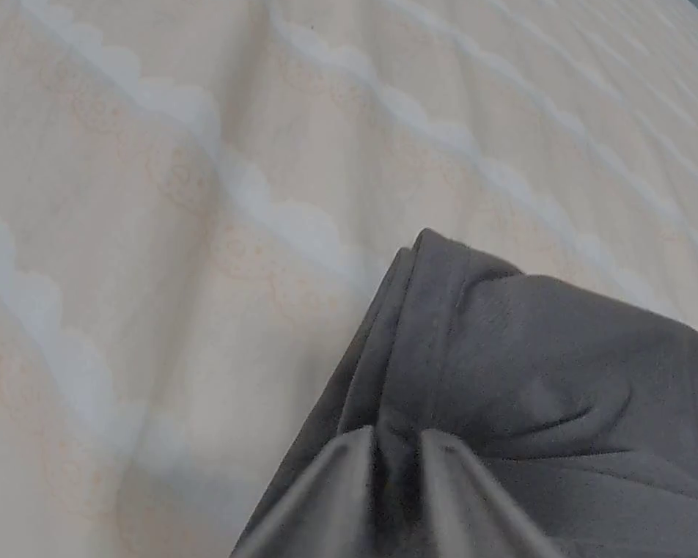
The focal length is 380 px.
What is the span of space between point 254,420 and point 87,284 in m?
0.060

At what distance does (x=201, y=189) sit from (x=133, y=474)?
82mm

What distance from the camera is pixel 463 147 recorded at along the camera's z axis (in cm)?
15.3

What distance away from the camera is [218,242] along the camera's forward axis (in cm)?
11.6

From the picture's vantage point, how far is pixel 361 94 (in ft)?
0.492

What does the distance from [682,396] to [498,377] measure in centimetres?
10.4

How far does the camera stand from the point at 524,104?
6.99 inches

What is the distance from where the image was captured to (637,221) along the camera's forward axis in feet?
0.556

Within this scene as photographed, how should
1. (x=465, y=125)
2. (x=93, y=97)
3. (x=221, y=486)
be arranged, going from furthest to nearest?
1. (x=465, y=125)
2. (x=93, y=97)
3. (x=221, y=486)

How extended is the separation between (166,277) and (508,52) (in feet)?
0.717

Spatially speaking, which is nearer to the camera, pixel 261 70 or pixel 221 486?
pixel 221 486

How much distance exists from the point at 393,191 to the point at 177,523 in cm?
12.4

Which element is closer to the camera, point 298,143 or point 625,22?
point 298,143

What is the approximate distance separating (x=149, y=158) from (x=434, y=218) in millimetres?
98

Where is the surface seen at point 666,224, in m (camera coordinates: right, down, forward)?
(0.185, -0.029, 0.176)

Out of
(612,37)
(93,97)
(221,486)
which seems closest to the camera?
(221,486)

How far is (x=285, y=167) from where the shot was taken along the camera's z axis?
0.131m

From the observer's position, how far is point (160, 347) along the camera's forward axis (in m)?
0.098

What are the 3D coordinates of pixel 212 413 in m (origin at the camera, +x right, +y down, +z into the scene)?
(-0.037, 0.036, 0.100)

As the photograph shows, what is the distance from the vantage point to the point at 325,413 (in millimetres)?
104

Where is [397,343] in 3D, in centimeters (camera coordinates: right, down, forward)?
(1.3, 1.9, 10.9)

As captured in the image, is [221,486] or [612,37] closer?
[221,486]

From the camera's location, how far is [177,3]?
5.76 inches
